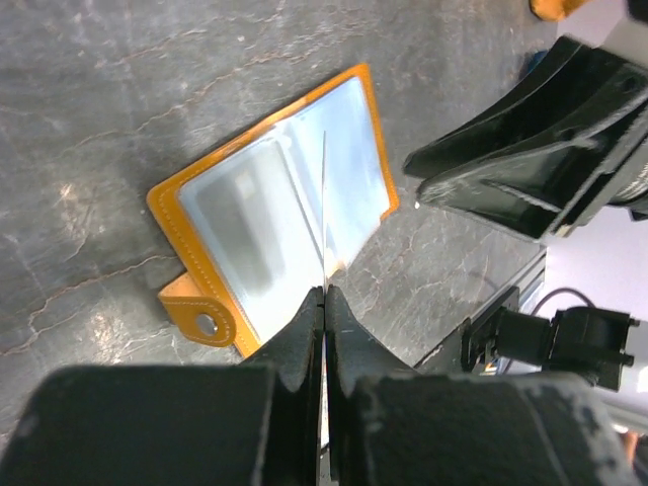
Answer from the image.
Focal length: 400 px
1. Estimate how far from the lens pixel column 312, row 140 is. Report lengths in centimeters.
21.5 cm
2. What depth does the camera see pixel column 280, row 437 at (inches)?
1.8 in
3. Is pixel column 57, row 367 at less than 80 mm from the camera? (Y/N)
N
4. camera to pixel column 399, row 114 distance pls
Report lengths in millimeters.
295 mm
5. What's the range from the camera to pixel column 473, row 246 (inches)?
17.7 in
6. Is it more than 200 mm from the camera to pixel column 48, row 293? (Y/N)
N
